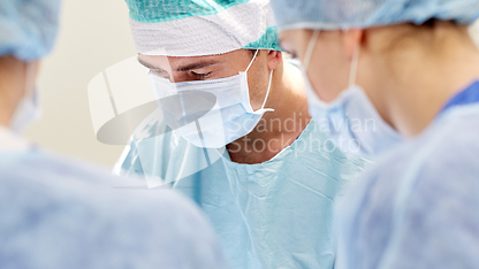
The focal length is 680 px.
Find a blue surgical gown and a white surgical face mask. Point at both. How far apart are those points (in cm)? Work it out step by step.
Blue surgical gown: pixel (258, 207), depth: about 97.1 cm
White surgical face mask: pixel (350, 114), depth: about 68.8 cm
Offset in the image plane: about 15.4 cm
Depth offset = 97.1 - 68.8 = 28.3 cm
Total distance = sqrt(offset in the image plane^2 + depth offset^2) = sqrt(15.4^2 + 28.3^2) = 32.2 cm
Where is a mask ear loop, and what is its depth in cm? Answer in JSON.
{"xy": [354, 66], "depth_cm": 65.4}
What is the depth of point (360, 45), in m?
0.65
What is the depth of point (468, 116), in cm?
54.7
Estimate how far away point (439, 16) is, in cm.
62.5
